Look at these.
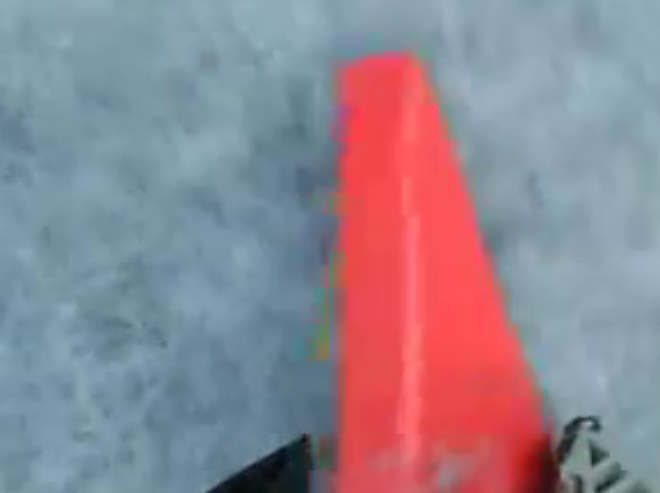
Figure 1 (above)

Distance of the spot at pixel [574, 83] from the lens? 10.0 cm
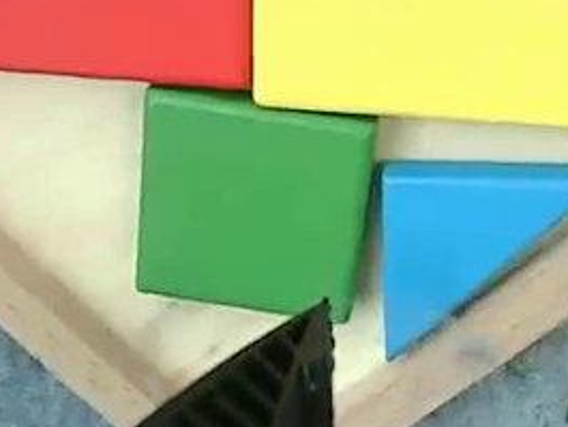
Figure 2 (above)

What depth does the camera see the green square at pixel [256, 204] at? 15.4 cm
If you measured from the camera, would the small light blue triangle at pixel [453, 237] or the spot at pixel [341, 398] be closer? the small light blue triangle at pixel [453, 237]
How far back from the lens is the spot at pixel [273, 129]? 14.8 cm
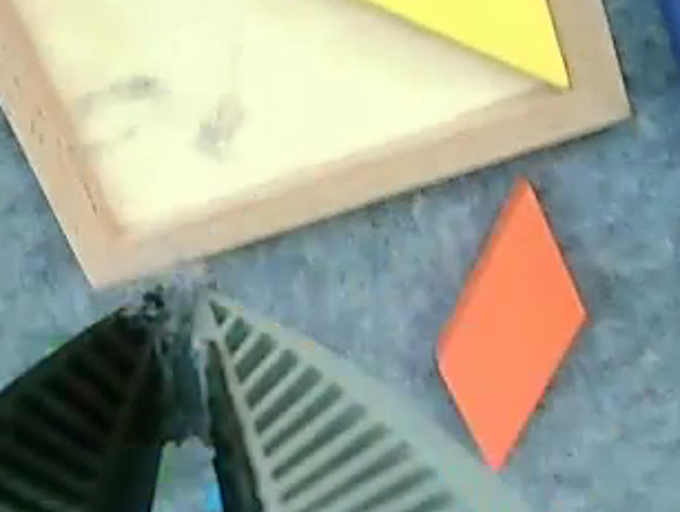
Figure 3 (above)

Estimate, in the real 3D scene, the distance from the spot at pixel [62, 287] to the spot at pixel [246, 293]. 4.3 cm
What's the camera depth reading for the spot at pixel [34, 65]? 20.3 cm
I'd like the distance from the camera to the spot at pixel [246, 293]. 23.4 cm
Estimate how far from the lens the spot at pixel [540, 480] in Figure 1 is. 11.8 cm
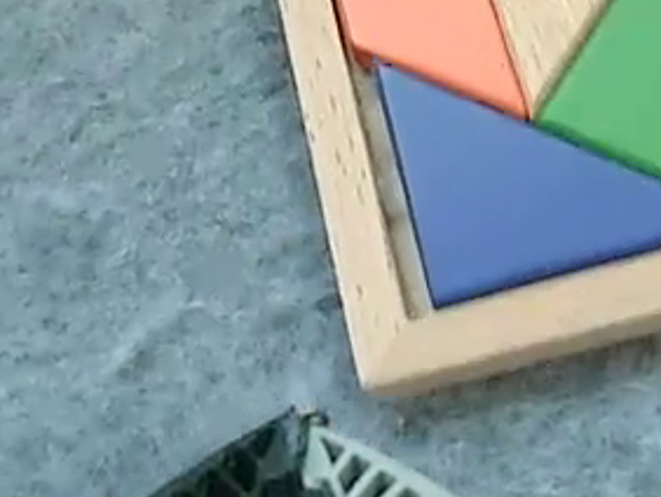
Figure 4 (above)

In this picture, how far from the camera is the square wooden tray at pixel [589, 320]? 15.7 cm
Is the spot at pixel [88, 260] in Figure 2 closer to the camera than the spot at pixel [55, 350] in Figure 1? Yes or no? no
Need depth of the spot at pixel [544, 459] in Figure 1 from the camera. 11.8 cm
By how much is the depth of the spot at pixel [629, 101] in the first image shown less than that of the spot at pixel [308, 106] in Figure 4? 8.3 cm
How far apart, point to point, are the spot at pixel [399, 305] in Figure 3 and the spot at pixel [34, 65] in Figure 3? 9.9 cm
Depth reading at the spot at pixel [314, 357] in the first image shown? 11.4 cm
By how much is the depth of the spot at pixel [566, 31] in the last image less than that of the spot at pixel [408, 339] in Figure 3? 6.5 cm
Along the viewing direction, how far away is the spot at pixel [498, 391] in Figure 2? 17.3 cm
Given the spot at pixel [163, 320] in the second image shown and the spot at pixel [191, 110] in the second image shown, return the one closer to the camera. the spot at pixel [191, 110] in the second image shown
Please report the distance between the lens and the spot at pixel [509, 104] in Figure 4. 17.4 cm
